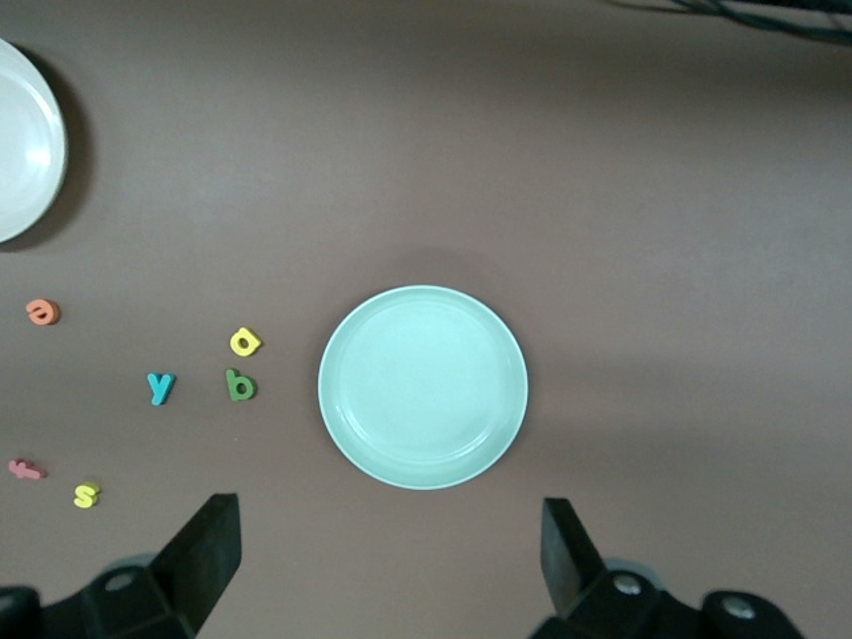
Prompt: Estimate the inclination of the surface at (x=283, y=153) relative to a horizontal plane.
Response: 0°

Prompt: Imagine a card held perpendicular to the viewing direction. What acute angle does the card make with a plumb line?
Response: 83°

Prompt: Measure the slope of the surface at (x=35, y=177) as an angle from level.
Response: 13°

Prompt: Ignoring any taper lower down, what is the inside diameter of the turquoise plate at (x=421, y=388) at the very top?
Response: 19 centimeters

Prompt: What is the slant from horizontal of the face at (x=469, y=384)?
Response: 2°

